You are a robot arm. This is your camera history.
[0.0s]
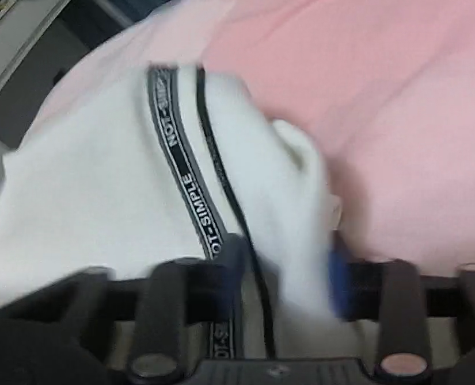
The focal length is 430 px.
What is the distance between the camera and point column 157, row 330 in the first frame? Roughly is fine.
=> 0.07 m
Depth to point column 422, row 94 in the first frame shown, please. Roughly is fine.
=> 0.20 m
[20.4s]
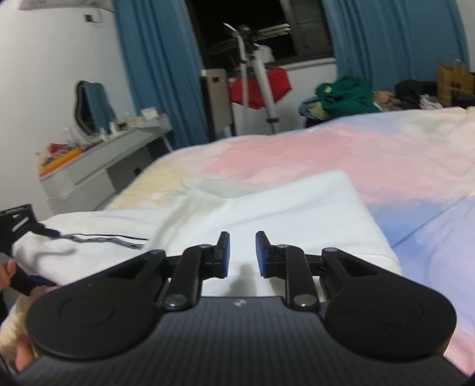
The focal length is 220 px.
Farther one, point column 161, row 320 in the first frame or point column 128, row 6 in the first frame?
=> point column 128, row 6 in the first frame
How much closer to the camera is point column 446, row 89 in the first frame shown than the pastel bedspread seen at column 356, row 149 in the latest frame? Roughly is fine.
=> 0.25 m
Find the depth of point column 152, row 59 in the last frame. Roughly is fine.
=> 1.74 m
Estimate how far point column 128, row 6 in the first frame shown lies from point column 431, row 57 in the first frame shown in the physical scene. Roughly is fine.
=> 1.80 m
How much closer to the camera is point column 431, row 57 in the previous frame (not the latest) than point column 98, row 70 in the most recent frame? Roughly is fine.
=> 1.31 m
